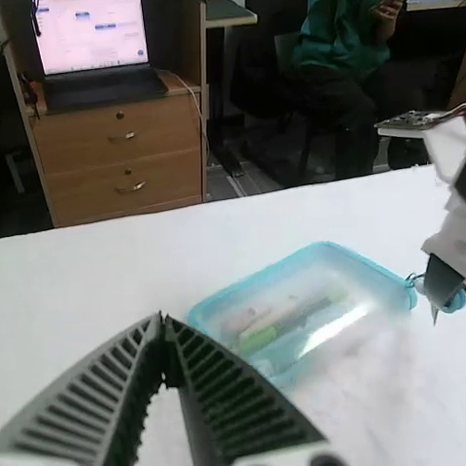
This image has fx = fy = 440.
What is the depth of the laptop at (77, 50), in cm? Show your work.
Actual size ≈ 36.0 cm
Edges: (41, 56), (146, 41)
Size in pixels = √((146 − 41)² + (56 − 41)²) = 106 px
Depth = focal length × actual size / size in pixels = 440 × 36.0 / 106 = 149.4 cm
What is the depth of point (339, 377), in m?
0.406
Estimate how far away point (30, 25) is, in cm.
135.9
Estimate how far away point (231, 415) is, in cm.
9.3
